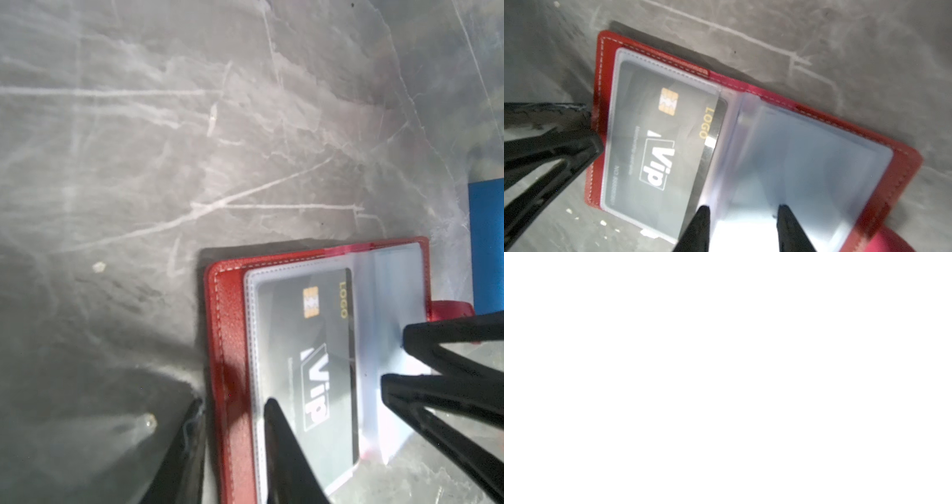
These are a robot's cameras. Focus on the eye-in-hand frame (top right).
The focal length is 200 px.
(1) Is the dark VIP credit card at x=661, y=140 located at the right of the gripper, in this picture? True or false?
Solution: false
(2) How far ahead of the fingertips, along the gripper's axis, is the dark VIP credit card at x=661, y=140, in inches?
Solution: 0.9 inches
